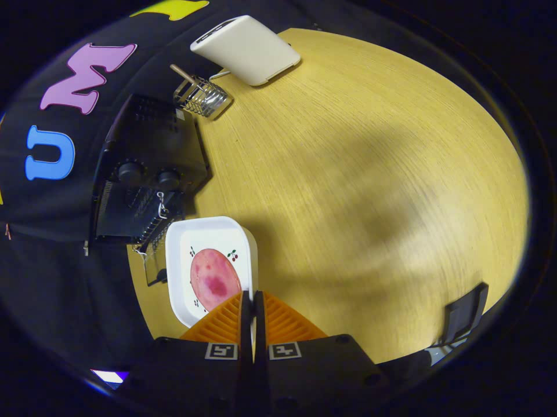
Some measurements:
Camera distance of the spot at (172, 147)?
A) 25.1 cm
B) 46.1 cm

A

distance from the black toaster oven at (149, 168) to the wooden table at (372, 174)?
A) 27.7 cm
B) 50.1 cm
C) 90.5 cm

A

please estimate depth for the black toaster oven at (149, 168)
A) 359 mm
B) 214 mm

B

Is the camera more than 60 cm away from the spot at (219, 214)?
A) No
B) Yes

A

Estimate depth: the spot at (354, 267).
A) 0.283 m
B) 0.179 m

B

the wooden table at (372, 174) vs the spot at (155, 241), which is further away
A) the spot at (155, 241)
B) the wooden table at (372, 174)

A

